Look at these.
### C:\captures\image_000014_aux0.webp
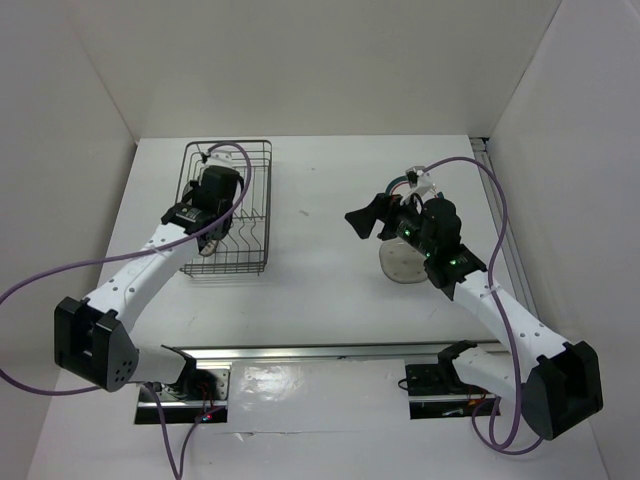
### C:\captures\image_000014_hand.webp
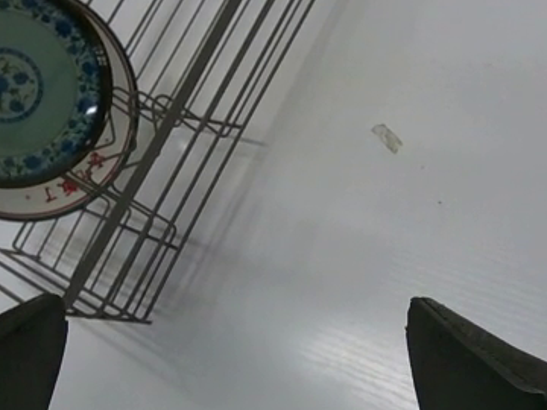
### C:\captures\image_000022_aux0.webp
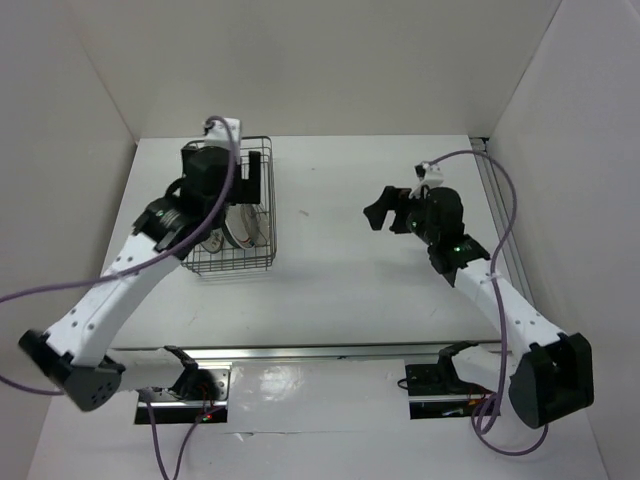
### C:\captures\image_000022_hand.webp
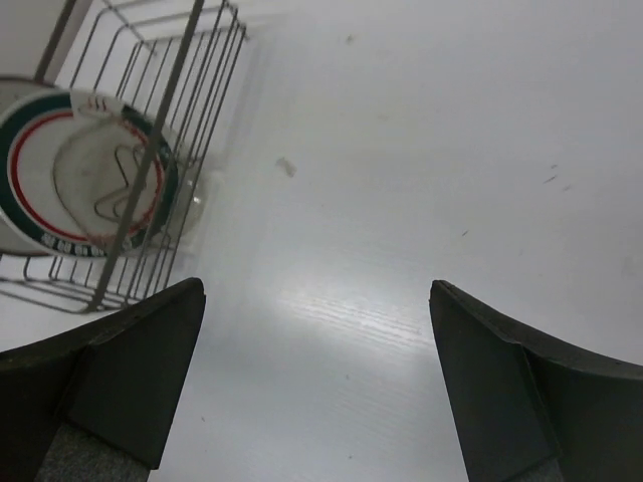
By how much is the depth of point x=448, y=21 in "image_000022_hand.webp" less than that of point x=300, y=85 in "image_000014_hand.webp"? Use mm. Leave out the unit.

93

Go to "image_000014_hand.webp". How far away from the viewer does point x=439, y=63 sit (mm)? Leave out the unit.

437

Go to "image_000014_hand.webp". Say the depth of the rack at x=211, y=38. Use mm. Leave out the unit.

420

